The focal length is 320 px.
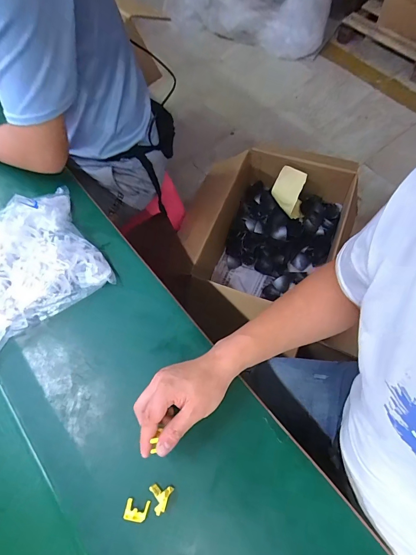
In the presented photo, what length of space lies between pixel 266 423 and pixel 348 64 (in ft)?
6.194

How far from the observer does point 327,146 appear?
1590mm

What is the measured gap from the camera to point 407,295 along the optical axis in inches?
9.89

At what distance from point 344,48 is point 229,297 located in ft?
5.008

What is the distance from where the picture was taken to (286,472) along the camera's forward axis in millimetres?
403

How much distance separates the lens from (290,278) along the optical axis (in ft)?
3.482

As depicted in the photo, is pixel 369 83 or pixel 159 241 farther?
pixel 369 83

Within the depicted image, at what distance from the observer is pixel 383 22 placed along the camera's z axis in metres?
1.530

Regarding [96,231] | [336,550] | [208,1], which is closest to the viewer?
[336,550]

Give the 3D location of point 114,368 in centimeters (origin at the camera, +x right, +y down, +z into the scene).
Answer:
(-15.0, 15.4, 51.1)

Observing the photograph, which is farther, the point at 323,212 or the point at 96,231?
the point at 323,212

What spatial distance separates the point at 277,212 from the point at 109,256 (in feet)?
2.206

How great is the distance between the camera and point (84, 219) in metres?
0.647

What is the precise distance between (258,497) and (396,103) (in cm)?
178.4

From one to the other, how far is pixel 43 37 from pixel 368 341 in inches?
24.27

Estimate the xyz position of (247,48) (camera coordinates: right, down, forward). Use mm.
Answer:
(208, -1118, 1798)

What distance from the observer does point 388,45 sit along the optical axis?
157.1 cm

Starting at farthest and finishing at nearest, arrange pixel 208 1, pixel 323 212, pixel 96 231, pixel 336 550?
pixel 208 1
pixel 323 212
pixel 96 231
pixel 336 550

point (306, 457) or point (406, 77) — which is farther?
point (406, 77)

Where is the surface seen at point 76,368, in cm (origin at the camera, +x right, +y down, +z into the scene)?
(-20.9, 15.3, 50.9)

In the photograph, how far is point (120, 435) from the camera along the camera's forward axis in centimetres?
45.1

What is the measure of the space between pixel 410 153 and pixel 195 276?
48.31 inches

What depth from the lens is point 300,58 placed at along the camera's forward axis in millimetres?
1726
